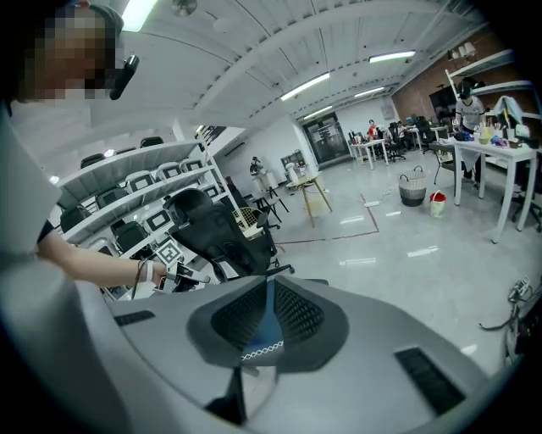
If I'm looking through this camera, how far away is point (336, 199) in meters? 2.45 metres
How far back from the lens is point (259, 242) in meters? 1.29 metres
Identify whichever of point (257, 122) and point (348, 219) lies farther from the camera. point (257, 122)
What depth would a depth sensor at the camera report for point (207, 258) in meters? 0.92 metres
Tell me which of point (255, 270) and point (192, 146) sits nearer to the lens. point (255, 270)
